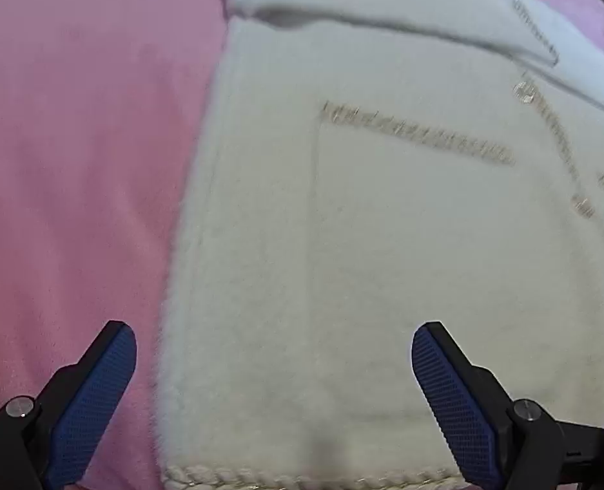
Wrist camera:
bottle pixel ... bottle not found
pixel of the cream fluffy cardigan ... (433, 223)
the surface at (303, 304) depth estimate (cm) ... 18
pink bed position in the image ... (14, 120)
